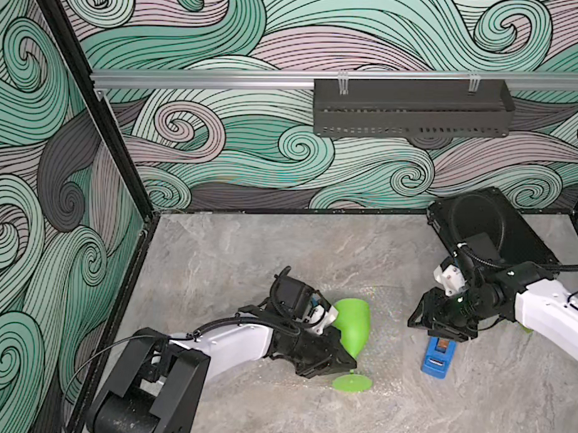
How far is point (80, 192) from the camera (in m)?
0.98
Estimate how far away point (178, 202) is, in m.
1.27
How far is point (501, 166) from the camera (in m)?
1.18
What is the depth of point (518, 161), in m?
1.17
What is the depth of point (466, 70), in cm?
97.2
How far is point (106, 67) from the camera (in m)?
0.97
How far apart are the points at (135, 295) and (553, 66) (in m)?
1.06
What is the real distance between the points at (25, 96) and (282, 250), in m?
0.61
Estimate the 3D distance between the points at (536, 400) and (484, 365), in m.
0.12
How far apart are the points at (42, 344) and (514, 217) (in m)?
1.08
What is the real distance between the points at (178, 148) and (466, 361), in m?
0.84
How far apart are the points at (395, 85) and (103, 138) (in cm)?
68.6
